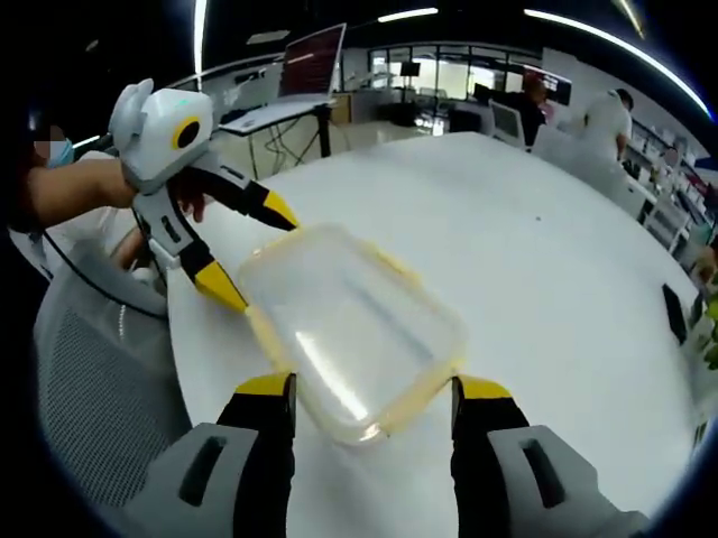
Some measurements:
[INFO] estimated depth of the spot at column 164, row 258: 12.4 centimeters
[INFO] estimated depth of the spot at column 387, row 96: 387.8 centimeters
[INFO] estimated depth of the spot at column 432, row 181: 44.7 centimeters
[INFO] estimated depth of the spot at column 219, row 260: 29.8 centimeters
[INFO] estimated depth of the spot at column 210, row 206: 42.8 centimeters
